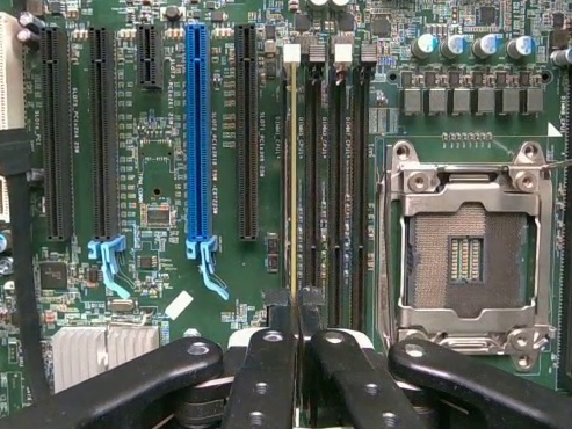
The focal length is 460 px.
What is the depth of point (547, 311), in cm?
19.9
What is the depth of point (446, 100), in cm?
19.2
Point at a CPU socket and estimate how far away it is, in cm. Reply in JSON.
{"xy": [472, 224], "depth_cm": 19.7}
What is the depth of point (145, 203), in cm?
20.0
